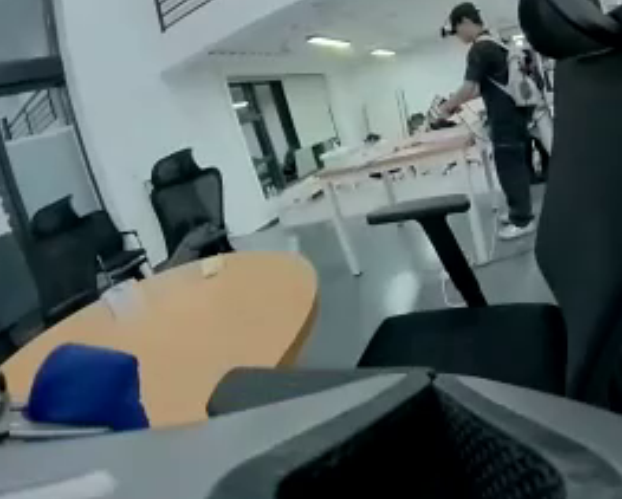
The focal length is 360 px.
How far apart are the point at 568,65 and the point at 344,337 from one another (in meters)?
1.670

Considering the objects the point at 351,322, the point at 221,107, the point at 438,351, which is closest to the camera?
the point at 438,351

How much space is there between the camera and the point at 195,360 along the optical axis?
0.652 metres

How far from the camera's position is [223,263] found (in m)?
1.115

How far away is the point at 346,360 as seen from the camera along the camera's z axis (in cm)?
169.7

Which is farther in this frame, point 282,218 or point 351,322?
point 282,218

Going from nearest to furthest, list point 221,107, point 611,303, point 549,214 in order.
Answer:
point 611,303, point 549,214, point 221,107

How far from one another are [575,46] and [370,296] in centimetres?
190.0

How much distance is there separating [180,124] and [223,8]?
164.5cm

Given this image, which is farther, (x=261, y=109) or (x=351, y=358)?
(x=261, y=109)

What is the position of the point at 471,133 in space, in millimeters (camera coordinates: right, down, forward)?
(936, -695, 1911)

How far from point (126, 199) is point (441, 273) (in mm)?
3691

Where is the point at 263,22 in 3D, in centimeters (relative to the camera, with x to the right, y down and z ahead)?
(-66.9, -249.4, 369.4)

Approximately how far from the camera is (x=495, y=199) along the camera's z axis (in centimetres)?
255.0

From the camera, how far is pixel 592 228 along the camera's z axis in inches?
12.99

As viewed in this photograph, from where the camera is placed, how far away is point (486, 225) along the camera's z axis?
239.6cm

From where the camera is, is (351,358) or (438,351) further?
(351,358)

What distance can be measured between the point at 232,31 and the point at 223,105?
5.536 ft

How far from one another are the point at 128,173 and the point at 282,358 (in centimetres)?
435.0

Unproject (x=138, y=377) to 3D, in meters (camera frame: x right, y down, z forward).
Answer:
(-0.187, 0.135, 0.388)

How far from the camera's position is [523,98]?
1.695 m

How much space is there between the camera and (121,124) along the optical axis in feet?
13.547

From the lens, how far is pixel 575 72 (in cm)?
38.8
